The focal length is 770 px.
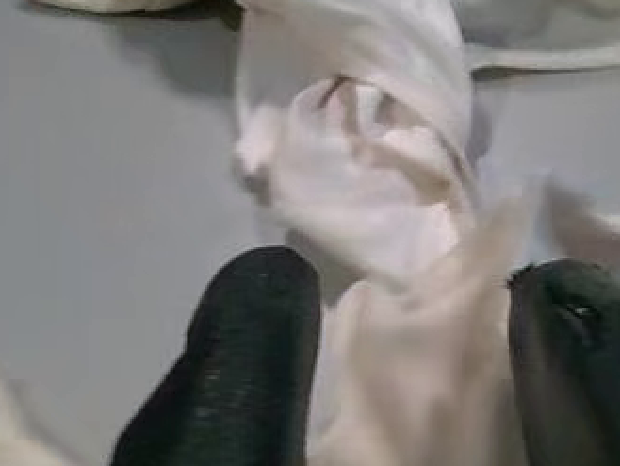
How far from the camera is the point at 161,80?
1.468 ft

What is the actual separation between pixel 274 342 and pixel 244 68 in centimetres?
32.8

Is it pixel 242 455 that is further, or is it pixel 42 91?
pixel 42 91

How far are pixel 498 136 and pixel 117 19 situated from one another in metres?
0.31

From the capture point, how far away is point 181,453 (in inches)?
2.41

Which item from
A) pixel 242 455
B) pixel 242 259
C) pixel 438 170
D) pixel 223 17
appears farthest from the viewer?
pixel 223 17

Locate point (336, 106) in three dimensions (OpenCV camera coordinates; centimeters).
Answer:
(1.2, -5.5, 33.2)

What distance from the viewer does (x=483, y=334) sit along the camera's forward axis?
10.9 centimetres

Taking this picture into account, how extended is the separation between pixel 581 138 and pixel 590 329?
10.05 inches

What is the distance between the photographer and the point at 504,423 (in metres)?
0.10

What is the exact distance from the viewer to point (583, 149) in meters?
0.30

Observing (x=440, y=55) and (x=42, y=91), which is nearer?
(x=440, y=55)

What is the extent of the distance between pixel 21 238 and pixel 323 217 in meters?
0.17

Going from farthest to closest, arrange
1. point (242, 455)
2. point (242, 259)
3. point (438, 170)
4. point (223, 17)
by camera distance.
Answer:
point (223, 17) > point (438, 170) > point (242, 259) > point (242, 455)

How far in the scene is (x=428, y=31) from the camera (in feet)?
1.09

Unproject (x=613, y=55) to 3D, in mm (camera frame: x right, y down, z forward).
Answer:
(137, -80, 339)

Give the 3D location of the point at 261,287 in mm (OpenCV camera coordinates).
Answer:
(-5, 6, 87)

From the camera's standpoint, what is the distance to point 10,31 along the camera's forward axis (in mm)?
569

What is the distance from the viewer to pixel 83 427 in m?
0.28

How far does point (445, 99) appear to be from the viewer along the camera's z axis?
316 millimetres

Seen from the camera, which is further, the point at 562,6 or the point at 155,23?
the point at 155,23

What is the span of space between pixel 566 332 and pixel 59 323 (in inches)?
10.96

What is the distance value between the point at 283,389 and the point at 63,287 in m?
0.29
